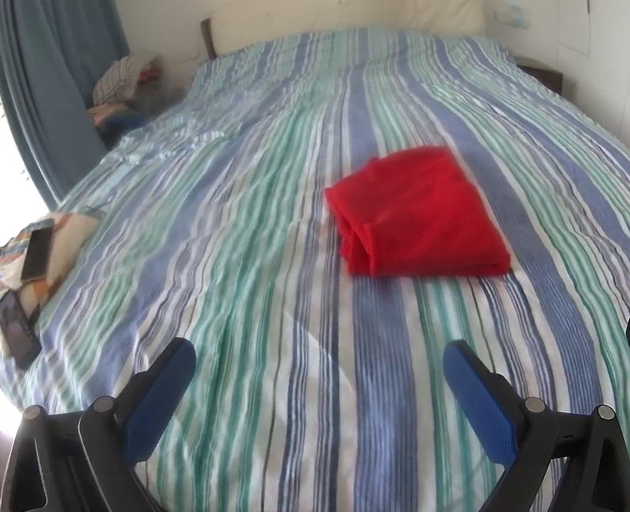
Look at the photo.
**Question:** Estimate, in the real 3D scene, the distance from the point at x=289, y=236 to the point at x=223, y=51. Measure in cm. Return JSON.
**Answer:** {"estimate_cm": 176.6}

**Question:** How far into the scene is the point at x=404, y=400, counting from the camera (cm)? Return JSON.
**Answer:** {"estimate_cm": 21.8}

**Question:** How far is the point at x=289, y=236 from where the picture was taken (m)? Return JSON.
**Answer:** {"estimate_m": 0.390}

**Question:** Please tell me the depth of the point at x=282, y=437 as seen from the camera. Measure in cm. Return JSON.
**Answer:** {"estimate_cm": 21.2}

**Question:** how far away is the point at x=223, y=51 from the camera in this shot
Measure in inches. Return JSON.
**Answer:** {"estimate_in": 58.6}

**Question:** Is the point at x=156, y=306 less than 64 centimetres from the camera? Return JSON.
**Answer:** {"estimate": true}

